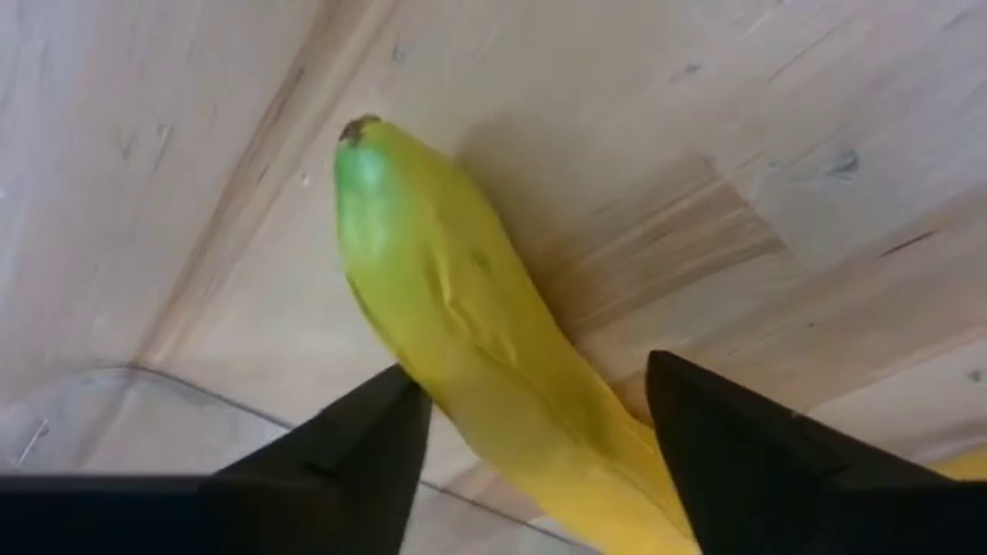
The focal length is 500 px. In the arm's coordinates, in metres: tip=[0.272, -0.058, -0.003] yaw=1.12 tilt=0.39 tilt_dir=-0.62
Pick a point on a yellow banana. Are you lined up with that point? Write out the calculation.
Yellow banana: at (463, 322)
Spot straight below the gripper: (544, 369)
Offset right in the picture ≈ -0.014 m
Offset up in the picture ≈ 0.025 m
Picture right, in the arm's axes = (cos(yaw), sin(yaw)) = (cos(1.12), sin(1.12)) = (0.436, 0.900)
Picture up, in the arm's axes = (-sin(yaw), cos(yaw)) = (-0.900, 0.436)
Move = offset right * picture right + offset up * picture up = -0.014 * (0.436, 0.900) + 0.025 * (-0.900, 0.436) = (-0.029, -0.002) m
New position = tip + move = (0.272, -0.058) + (-0.029, -0.002) = (0.243, -0.060) m
Length of the move = sqrt((-0.029)^2 + (-0.002)^2) = 0.029 m
Lined up (within 0.02 m)? 0.029 >= 0.02, so no
